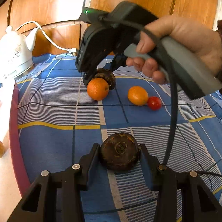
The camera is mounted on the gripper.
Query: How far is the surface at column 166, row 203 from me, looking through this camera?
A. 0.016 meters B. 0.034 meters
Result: B
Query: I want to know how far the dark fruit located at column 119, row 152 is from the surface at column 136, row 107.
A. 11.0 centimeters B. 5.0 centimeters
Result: A
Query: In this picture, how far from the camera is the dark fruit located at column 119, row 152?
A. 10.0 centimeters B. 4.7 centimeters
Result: A
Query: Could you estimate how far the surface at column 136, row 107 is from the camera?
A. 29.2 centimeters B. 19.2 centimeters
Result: B
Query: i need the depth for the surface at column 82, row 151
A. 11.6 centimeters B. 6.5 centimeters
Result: A
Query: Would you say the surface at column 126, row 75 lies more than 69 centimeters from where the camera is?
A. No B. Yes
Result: A
